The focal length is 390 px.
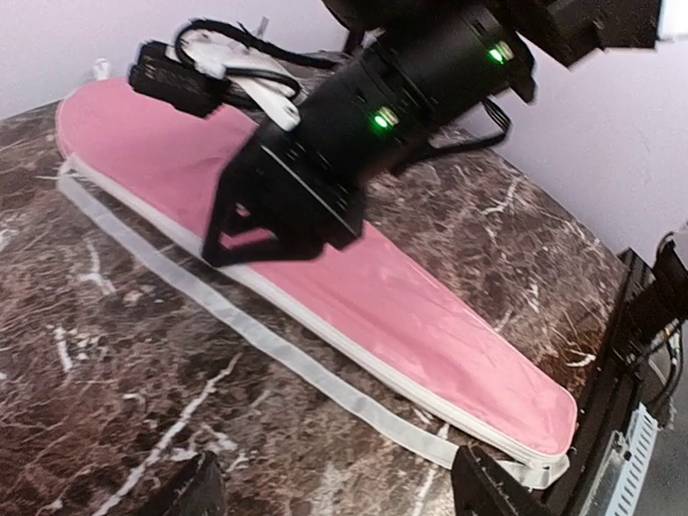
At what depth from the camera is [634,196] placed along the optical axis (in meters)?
0.557

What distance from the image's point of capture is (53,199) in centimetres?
31.2

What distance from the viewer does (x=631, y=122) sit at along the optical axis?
0.511 m

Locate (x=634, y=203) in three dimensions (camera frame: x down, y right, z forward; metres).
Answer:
(-0.098, 0.519, 0.562)

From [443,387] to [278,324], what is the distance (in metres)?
0.139

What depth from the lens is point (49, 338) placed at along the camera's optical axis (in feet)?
0.757

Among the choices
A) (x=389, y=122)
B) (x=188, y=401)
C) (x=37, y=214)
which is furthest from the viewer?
(x=37, y=214)

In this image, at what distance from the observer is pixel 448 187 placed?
508mm

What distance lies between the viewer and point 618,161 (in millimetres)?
555

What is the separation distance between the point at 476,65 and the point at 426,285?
244 mm

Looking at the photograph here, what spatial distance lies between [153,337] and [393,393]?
0.614 ft

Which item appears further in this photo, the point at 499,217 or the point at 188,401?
the point at 499,217

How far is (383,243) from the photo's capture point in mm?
388

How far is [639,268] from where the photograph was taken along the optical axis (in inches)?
21.84

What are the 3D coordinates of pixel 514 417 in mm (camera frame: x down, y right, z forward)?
(126, 136, 275)

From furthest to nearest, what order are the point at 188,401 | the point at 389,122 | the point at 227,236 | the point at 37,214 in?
1. the point at 37,214
2. the point at 188,401
3. the point at 227,236
4. the point at 389,122

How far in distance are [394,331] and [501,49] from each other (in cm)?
22.1

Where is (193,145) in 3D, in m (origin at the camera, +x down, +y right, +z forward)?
(-0.120, -0.159, 0.383)

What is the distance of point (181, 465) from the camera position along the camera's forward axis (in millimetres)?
210

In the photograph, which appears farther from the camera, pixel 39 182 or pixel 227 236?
pixel 39 182

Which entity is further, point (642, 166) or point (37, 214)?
point (642, 166)

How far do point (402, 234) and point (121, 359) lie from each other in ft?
0.969

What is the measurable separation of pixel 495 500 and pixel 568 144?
705 millimetres
